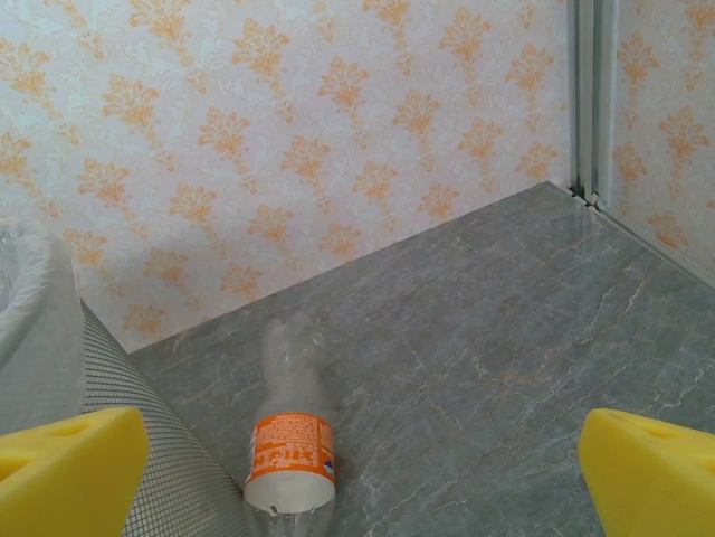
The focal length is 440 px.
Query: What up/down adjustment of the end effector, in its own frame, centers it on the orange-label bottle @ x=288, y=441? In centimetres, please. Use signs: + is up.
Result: -19.8
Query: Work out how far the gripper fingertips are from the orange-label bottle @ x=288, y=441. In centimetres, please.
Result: 27.0
